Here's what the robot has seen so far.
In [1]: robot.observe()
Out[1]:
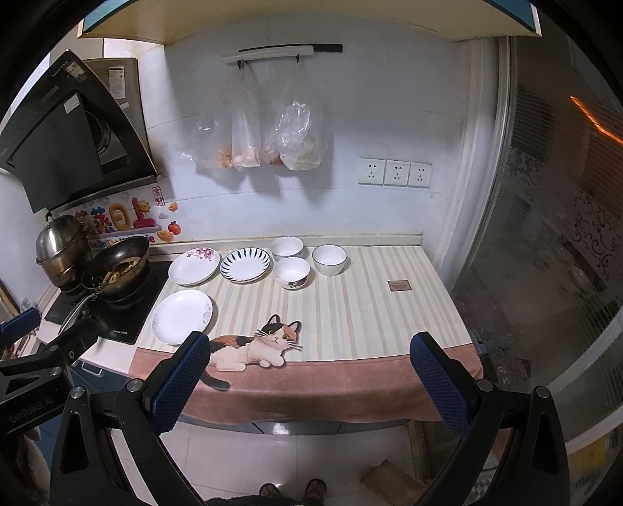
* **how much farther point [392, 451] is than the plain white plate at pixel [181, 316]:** 24.6 cm.
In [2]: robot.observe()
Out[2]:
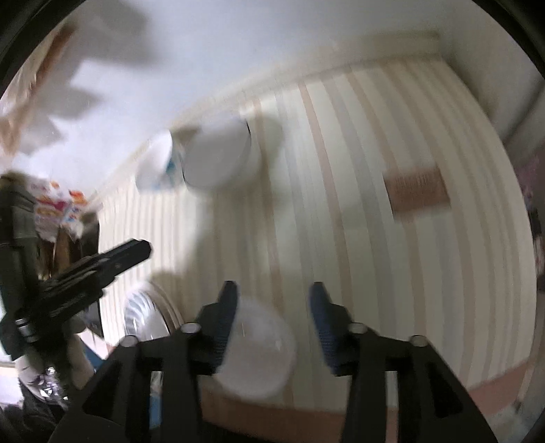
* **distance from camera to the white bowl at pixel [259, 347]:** 24.4 cm.
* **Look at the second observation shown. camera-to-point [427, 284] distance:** 17.8 cm.
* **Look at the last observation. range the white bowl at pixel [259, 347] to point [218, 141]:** 28.2 cm.
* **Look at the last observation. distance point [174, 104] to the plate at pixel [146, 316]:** 39.7 cm.
